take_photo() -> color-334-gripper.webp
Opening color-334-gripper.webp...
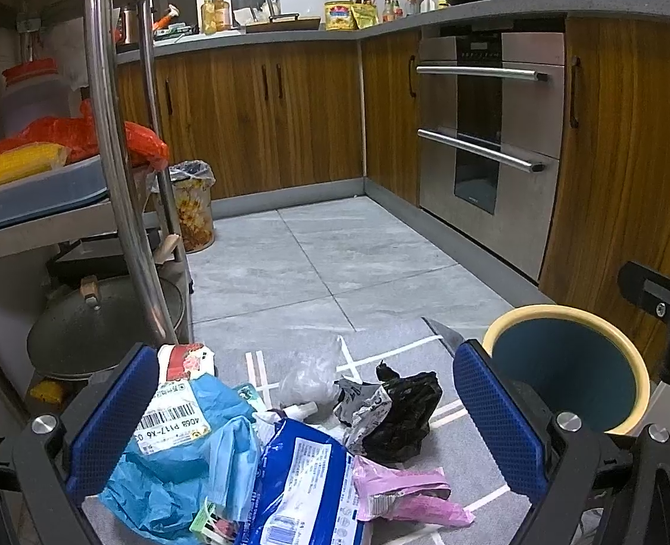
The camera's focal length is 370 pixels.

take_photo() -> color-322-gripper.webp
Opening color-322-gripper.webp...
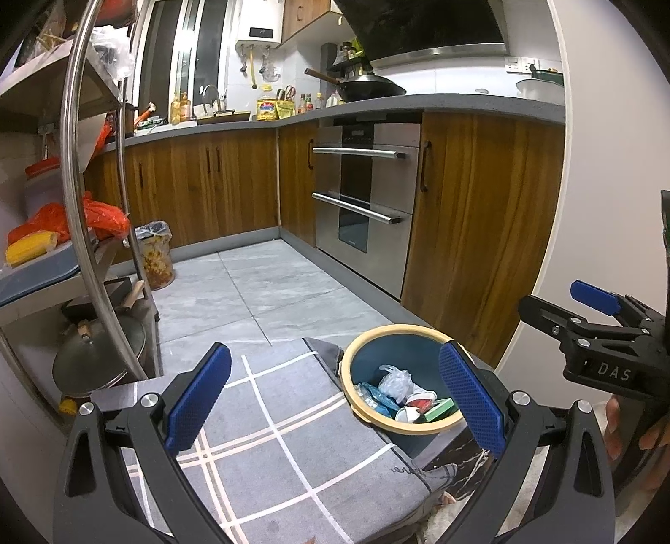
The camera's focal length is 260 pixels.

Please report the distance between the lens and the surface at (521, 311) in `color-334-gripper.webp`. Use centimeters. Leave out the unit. 50.3
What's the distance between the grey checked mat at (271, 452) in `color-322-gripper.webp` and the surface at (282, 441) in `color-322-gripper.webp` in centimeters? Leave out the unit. 2.6
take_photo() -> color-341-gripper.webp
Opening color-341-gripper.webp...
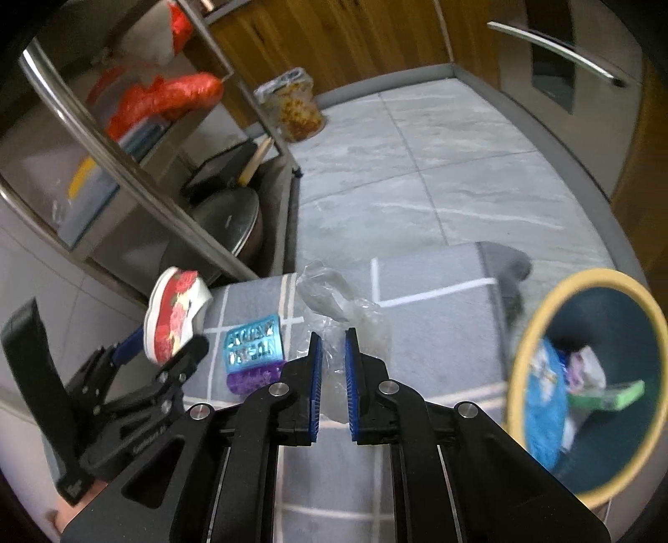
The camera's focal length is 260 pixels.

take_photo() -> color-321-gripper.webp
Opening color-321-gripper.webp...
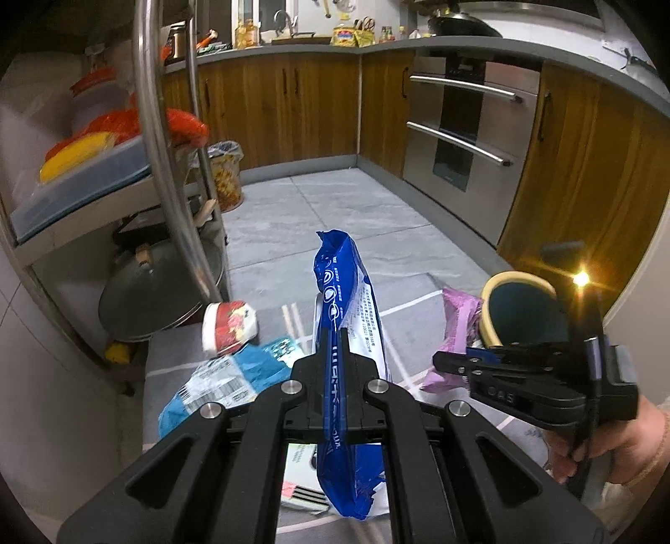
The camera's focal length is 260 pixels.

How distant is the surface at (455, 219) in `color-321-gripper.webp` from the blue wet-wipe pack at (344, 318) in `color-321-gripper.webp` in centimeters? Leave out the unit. 94.2
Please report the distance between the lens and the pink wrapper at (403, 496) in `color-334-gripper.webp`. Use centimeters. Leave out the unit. 26.2
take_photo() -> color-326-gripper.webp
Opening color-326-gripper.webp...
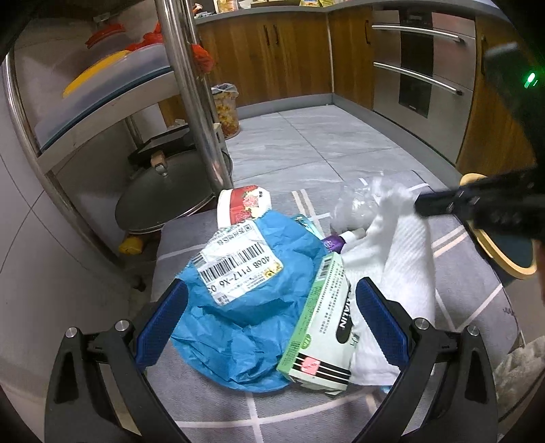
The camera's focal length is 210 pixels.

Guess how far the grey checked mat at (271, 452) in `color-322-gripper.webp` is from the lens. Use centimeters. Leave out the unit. 31.0
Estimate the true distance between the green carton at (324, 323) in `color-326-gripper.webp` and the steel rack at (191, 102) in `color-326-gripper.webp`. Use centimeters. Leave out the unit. 31.9
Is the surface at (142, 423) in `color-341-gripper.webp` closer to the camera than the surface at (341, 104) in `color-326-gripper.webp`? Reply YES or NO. YES
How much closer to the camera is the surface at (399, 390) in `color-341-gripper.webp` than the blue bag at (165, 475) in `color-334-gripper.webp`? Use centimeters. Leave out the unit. 20.6
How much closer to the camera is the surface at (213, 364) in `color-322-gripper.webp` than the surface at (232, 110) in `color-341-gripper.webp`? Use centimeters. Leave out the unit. 104.3
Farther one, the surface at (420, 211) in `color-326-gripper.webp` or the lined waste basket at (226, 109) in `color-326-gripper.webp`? lined waste basket at (226, 109) in `color-326-gripper.webp`
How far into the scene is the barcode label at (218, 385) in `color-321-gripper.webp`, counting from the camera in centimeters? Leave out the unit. 22.7
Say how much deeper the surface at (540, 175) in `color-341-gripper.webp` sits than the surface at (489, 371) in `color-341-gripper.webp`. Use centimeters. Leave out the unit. 32.6
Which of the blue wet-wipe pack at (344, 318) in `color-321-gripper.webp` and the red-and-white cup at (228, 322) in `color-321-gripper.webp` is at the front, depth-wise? blue wet-wipe pack
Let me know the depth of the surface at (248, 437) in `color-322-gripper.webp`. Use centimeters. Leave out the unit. 32.9
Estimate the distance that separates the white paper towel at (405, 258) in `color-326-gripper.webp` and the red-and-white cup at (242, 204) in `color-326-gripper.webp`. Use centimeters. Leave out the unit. 23.5
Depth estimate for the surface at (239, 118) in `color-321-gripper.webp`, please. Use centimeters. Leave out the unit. 111.1
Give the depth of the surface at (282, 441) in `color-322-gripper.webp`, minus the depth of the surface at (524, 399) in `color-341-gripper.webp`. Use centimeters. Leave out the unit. 17.1
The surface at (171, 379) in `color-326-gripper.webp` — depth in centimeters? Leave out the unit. 17.1
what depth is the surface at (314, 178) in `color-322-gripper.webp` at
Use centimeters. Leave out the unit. 120.0
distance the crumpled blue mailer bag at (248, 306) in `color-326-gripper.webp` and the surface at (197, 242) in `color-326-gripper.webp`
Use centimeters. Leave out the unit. 16.8
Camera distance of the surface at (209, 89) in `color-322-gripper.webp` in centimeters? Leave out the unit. 150.7
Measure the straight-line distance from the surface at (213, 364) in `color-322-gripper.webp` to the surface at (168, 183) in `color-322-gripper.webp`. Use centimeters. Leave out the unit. 150.6
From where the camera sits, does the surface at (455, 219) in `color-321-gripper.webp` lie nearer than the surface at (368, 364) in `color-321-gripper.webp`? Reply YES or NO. NO
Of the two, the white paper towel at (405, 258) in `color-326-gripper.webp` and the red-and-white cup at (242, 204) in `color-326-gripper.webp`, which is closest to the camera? white paper towel
